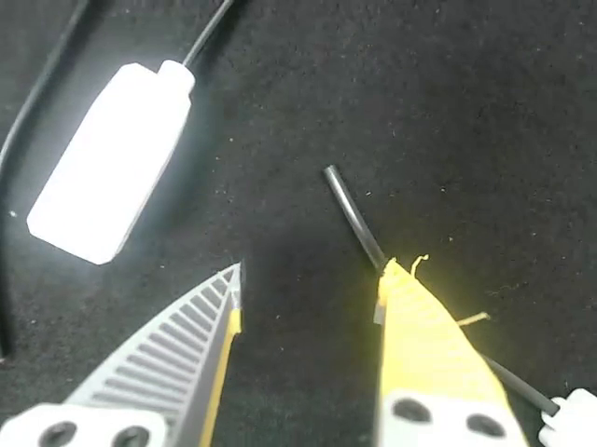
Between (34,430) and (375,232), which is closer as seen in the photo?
(34,430)

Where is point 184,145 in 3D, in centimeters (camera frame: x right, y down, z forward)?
(-3.2, -2.2, 13.2)

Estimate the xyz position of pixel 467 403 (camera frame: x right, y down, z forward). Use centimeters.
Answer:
(3.2, 3.3, 7.6)

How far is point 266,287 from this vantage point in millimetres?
143

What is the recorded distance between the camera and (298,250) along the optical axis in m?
0.142

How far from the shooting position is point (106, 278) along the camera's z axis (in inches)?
5.33

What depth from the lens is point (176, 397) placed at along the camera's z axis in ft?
0.259

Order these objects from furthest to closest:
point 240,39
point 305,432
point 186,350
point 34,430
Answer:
point 305,432, point 240,39, point 186,350, point 34,430

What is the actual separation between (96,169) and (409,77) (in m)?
0.098

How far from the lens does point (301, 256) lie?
143mm

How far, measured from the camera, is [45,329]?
0.443ft

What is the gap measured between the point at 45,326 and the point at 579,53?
0.660 ft

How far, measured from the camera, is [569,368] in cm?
16.9

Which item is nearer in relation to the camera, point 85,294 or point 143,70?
point 143,70

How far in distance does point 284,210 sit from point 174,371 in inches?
2.63

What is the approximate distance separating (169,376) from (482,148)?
12.2cm

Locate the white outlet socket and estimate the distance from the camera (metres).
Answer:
(110, 158), 0.102 metres

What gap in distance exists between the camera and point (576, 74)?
0.148 m
